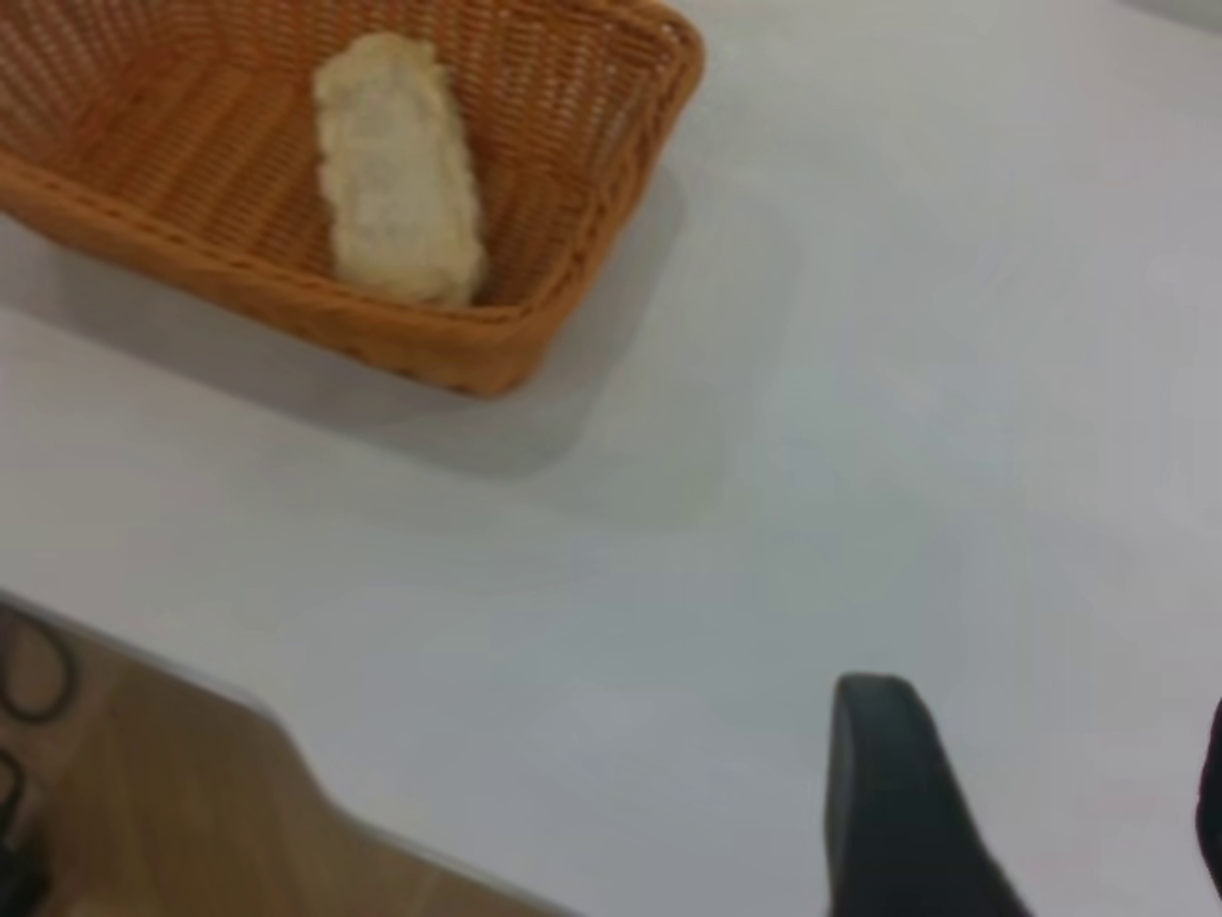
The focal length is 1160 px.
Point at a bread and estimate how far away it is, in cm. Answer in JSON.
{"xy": [398, 169], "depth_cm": 47.8}
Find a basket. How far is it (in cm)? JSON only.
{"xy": [573, 249], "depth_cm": 41.6}
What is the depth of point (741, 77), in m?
0.61
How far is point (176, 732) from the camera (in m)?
1.28
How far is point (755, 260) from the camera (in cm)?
54.3
